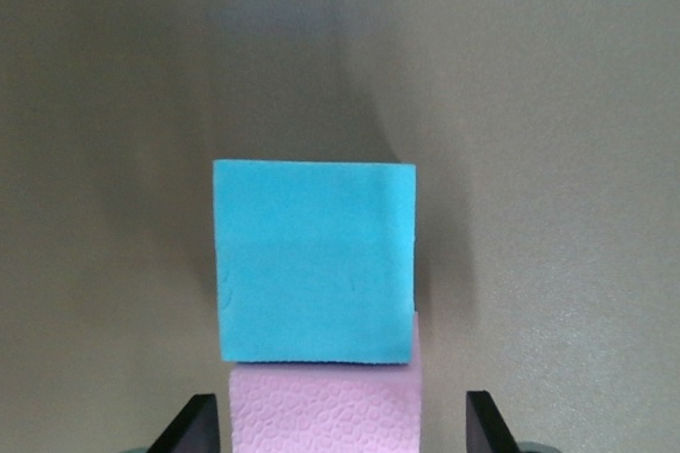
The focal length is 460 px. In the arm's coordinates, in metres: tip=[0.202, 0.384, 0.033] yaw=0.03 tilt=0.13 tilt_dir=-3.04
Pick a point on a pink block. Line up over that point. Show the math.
Pink block: pixel (326, 434)
Spot straight below the gripper: (342, 402)
Gap right in the picture ≈ 0.000 m
Gap up in the picture ≈ 0.003 m
Picture right, in the arm's axes = (cos(yaw), sin(yaw)) = (cos(0.03), sin(0.03)) = (1.000, 0.030)
Picture up, in the arm's axes = (-sin(yaw), cos(yaw)) = (-0.030, 1.000)
Move = gap right * picture right + gap up * picture up = 0.000 * (1.000, 0.030) + 0.003 * (-0.030, 1.000) = (0.000, 0.003) m
Goal = tip + move = (0.202, 0.384) + (0.000, 0.003) = (0.202, 0.387) m
Length of the move = sqrt(0.000^2 + 0.003^2) = 0.003 m
Lined up before the move (within 0.02 m)? 0.003 < 0.02, so yes
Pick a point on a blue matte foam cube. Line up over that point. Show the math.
Blue matte foam cube: pixel (316, 237)
Spot straight below the gripper: (342, 402)
Gap right in the picture ≈ -0.002 m
Gap up in the picture ≈ 0.062 m
Picture right, in the arm's axes = (cos(yaw), sin(yaw)) = (cos(0.03), sin(0.03)) = (1.000, 0.030)
Picture up, in the arm's axes = (-sin(yaw), cos(yaw)) = (-0.030, 1.000)
Move = gap right * picture right + gap up * picture up = -0.002 * (1.000, 0.030) + 0.062 * (-0.030, 1.000) = (-0.004, 0.062) m
Goal = tip + move = (0.202, 0.384) + (-0.004, 0.062) = (0.198, 0.446) m
Length of the move = sqrt((-0.004)^2 + 0.062^2) = 0.062 m
Lined up before the move (within 0.02 m)? 0.062 >= 0.02, so no
